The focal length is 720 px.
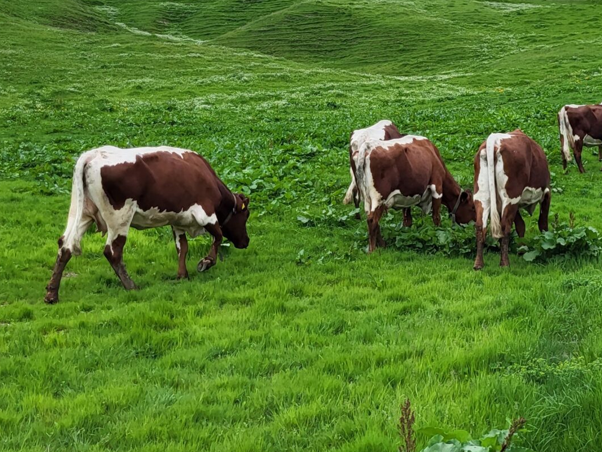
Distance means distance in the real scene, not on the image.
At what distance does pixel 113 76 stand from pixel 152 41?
702 inches

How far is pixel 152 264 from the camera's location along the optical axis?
14.9 meters

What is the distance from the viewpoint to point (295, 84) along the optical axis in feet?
164

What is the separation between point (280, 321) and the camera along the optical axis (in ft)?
35.6

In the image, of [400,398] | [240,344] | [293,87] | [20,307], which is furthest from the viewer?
[293,87]

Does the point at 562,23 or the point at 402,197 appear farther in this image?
the point at 562,23

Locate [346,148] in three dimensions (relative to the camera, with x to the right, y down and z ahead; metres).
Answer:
(1.60, -2.64, 24.50)

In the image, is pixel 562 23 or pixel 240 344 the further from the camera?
pixel 562 23

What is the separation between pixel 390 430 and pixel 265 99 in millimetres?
38016

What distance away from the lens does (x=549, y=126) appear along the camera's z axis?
25.9 meters

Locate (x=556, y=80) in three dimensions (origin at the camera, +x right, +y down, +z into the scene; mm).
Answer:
(15873, -8960, 42367)

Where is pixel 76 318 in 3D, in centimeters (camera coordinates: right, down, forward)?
(-318, 125, 1177)

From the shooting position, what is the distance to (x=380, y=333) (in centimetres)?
967

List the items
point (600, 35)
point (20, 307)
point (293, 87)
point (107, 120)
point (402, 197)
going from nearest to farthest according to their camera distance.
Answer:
point (20, 307) → point (402, 197) → point (107, 120) → point (293, 87) → point (600, 35)

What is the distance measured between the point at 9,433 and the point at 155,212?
6452 mm

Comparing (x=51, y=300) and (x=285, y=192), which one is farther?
(x=285, y=192)

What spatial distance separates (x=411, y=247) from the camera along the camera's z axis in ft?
48.7

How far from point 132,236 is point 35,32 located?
5586 centimetres

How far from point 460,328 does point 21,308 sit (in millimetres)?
6920

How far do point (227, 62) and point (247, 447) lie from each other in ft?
180

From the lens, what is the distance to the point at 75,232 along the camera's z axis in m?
13.3

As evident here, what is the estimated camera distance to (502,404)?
656 centimetres

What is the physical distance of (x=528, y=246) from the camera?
13328 millimetres
